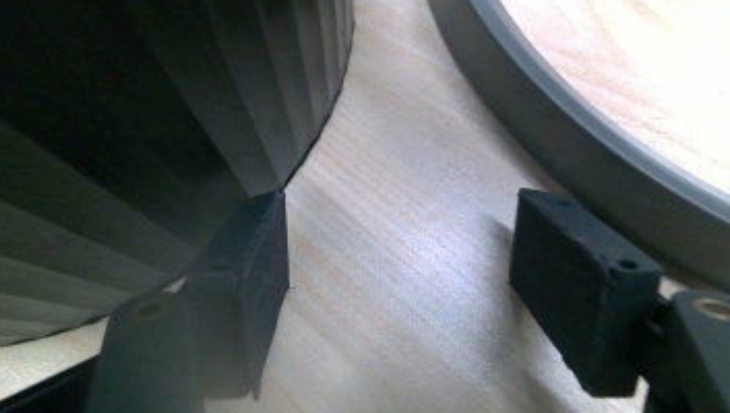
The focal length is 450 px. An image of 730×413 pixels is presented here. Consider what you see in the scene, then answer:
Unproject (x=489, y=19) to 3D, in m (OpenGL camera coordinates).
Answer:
(0.032, 0.049, -0.116)

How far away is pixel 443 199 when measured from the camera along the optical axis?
11.9cm

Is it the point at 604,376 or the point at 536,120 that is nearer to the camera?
the point at 604,376

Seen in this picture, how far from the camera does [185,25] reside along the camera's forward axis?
2.56 inches

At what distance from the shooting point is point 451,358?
105 mm

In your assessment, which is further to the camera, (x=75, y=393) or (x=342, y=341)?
(x=342, y=341)

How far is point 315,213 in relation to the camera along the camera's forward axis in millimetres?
120

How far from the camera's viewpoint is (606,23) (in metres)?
0.14

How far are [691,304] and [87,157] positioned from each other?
0.09 m

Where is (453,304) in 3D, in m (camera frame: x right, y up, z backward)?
(0.021, -0.024, -0.109)

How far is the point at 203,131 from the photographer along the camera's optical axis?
8.2 centimetres

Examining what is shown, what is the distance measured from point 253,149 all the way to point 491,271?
0.07m

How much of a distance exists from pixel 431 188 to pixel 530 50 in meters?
0.04

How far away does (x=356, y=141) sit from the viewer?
127 millimetres

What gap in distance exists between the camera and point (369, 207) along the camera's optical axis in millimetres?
119

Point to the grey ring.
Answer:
[584,143]

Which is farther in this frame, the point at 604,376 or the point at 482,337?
the point at 482,337

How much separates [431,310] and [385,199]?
0.03 metres
